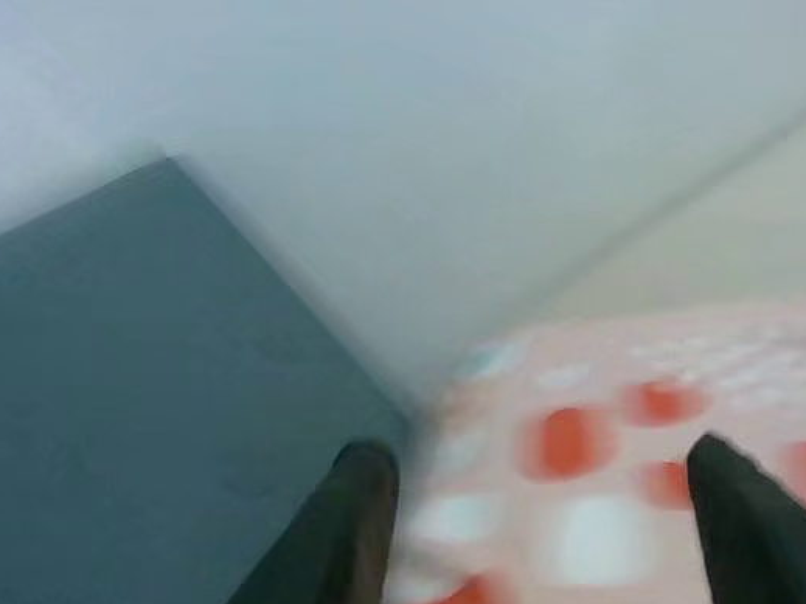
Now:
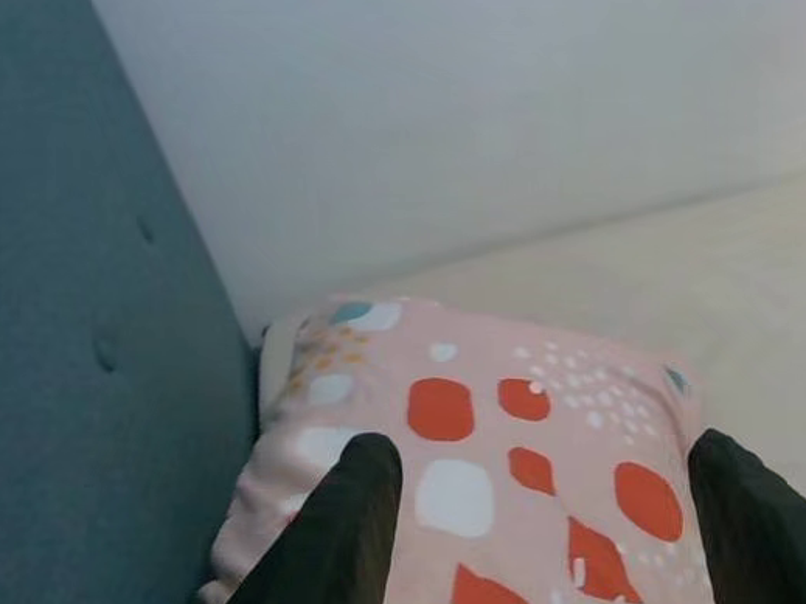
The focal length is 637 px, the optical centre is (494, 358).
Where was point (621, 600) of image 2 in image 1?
out of view
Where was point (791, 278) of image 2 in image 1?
out of view
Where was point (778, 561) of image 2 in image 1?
on the gripper
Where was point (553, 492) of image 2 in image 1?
hidden
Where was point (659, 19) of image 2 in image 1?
out of view
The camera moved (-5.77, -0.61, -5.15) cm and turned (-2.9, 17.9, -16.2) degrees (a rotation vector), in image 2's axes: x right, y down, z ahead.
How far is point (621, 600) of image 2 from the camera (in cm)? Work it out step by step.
Same point in image 1: out of view, so can't triangulate
Depth ≈ 34.3 cm
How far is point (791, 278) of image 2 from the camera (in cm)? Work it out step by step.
Same point in image 1: out of view, so can't triangulate
Depth ≈ 80.5 cm
